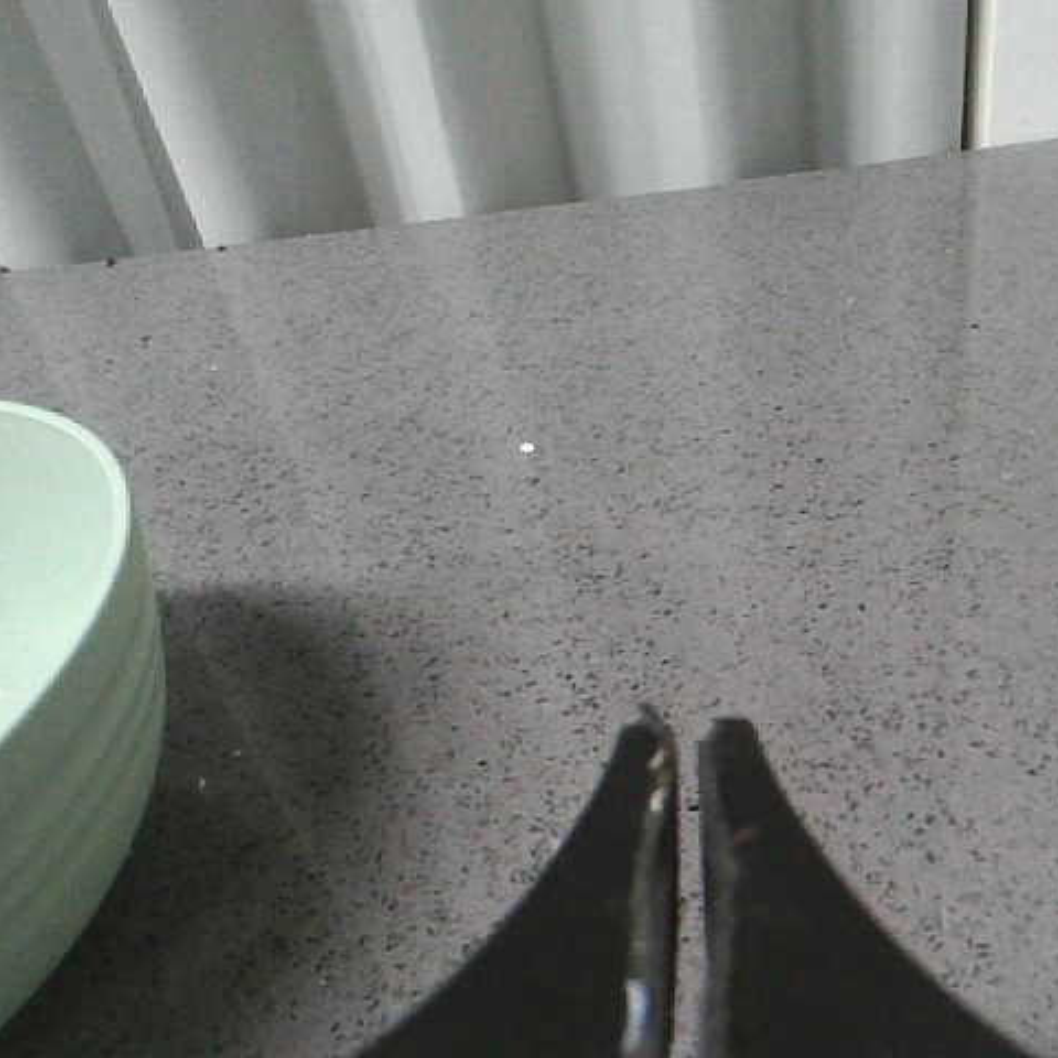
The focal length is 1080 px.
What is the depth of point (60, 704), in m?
0.20
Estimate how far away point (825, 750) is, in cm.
28.4
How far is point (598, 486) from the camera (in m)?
0.39
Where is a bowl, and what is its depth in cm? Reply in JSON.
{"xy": [36, 730], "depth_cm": 19.1}
